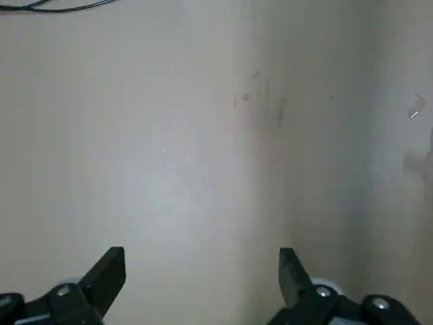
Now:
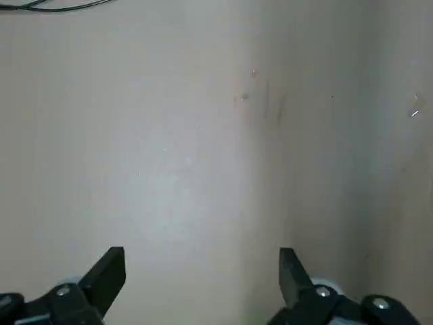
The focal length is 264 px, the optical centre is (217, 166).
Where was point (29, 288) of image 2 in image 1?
[29, 288]
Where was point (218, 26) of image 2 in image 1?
[218, 27]
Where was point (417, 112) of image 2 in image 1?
[416, 112]
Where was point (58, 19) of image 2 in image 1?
[59, 19]
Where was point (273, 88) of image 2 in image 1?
[273, 89]
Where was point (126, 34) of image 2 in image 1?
[127, 34]
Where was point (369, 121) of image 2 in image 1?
[368, 122]
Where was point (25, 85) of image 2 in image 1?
[26, 85]
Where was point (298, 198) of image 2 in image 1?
[297, 198]
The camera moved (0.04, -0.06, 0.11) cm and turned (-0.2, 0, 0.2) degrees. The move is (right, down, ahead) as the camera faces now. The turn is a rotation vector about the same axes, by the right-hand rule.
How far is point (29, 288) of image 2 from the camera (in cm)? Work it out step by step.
In image 1: (29, 288)
Lens distortion: small
Without the rotation = (29, 288) rotated by (0.2, 0, -0.2) degrees = (30, 288)
Shift in x = 30 − 29 = 1 px, too small to triangulate
Depth ≈ 66.2 cm
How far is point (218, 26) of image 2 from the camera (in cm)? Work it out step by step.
In image 1: (218, 27)
Lens distortion: small
Without the rotation = (218, 27) rotated by (0.2, 0, -0.2) degrees = (218, 26)
Shift in x = 218 − 218 = 0 px, too small to triangulate
Depth ≈ 55.3 cm
